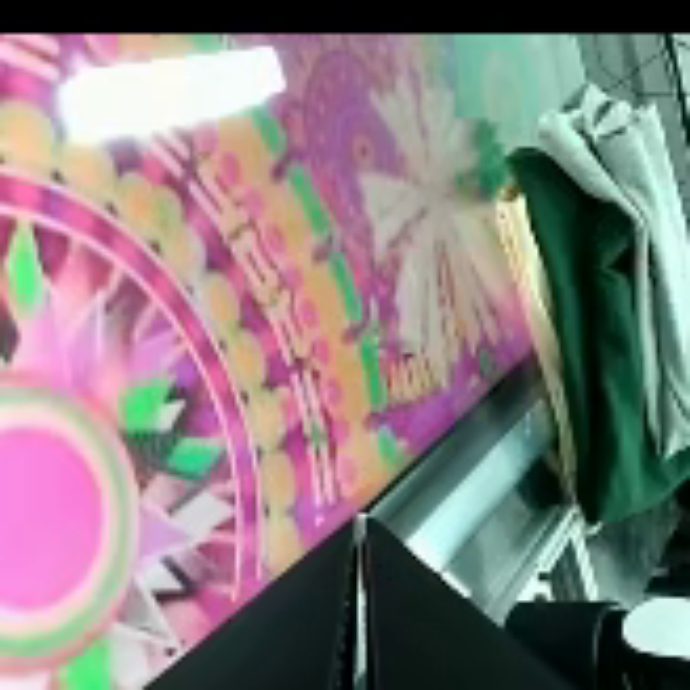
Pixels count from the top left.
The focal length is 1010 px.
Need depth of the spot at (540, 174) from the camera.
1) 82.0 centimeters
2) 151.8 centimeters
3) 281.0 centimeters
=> 1)
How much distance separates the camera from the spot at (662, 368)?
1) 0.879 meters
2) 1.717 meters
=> 1)
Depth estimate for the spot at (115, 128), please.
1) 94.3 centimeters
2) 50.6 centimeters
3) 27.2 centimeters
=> 2)
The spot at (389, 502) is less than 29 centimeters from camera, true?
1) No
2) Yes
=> 1)
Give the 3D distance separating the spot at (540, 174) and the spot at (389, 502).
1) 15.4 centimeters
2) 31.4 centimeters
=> 2)
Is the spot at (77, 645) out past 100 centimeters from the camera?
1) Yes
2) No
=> 2)
